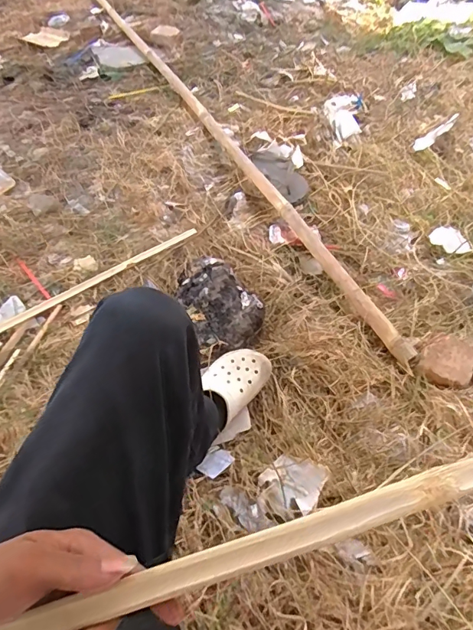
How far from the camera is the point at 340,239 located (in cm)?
111.2

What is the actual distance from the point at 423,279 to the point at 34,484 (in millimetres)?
902

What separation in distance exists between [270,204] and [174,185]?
290 millimetres

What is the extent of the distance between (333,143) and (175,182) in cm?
50.4

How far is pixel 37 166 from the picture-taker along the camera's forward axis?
1.273m

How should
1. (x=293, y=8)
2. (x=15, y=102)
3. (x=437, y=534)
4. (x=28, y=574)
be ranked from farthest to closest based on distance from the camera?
(x=293, y=8)
(x=15, y=102)
(x=437, y=534)
(x=28, y=574)

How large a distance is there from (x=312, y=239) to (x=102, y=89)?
1058 mm

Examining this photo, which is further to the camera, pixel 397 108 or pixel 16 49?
pixel 16 49

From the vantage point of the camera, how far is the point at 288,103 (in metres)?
1.465

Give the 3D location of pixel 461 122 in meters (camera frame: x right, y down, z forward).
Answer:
(0.694, -0.593, 1.282)

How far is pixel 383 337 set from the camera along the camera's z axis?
89.8 centimetres

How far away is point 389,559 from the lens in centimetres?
67.6

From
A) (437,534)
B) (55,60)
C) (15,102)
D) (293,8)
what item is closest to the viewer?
(437,534)

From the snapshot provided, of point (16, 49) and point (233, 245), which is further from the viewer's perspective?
point (16, 49)

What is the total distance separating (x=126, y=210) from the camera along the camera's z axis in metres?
1.195

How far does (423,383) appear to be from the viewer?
2.746ft

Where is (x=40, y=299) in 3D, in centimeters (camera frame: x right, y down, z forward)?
(-46.2, -3.7, 104.0)

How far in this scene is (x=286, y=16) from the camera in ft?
6.957

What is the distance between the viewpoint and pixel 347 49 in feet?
5.719

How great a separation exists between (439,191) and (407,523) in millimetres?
877

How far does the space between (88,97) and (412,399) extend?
1.448m

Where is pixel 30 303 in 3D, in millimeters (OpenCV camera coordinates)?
(-484, -28, 1034)
